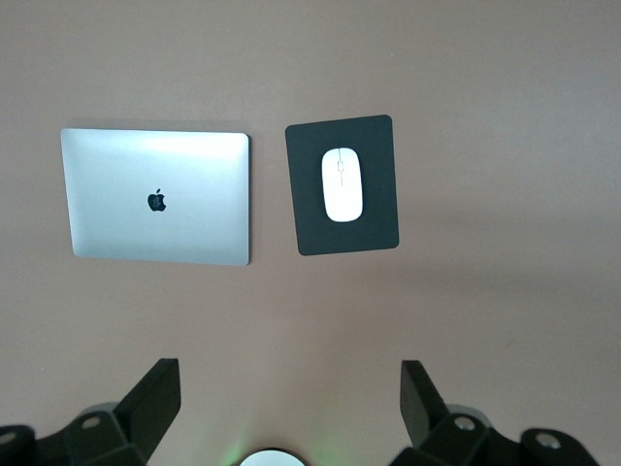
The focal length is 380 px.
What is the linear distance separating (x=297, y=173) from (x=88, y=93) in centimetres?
35.3

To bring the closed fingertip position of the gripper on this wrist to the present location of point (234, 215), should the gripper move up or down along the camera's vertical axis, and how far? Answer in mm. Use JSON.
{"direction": "up", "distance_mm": 98}

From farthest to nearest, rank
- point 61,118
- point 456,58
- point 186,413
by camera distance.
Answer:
point 186,413 > point 61,118 > point 456,58

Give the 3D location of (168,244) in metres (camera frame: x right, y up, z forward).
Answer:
(-0.243, -0.012, 0.628)

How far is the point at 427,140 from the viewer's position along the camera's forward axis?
57.5cm

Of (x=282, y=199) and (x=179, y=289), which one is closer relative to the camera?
(x=282, y=199)

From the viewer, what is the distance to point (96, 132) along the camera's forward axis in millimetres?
596

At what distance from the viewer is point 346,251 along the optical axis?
0.62 m

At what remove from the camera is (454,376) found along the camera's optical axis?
65.2cm

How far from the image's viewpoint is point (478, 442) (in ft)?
0.32

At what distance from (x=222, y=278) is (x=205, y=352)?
0.15m

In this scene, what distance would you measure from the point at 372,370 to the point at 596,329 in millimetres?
378

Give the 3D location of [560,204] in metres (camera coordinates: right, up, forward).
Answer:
(0.385, 0.051, 0.582)

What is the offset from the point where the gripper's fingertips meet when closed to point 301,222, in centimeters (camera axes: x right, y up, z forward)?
(-1.0, 8.6, 44.9)

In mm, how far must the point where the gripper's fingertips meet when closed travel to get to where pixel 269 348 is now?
519

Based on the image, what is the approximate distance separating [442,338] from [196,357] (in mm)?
435

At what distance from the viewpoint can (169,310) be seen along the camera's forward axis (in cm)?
65.7

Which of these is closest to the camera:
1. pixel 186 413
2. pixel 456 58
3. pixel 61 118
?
pixel 456 58

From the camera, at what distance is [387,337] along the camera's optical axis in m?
0.65

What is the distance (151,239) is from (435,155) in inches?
18.85

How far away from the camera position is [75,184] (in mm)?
616

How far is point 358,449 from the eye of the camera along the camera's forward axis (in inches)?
27.30

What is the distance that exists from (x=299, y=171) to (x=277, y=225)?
9.5cm

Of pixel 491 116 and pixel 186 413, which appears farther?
pixel 186 413

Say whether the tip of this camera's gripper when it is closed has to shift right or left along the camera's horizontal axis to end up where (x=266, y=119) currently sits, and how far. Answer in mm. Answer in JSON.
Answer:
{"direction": "left", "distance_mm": 63}

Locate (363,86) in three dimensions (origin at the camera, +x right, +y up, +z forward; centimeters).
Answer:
(7.5, 22.6, 56.5)

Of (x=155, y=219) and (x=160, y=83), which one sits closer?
(x=160, y=83)
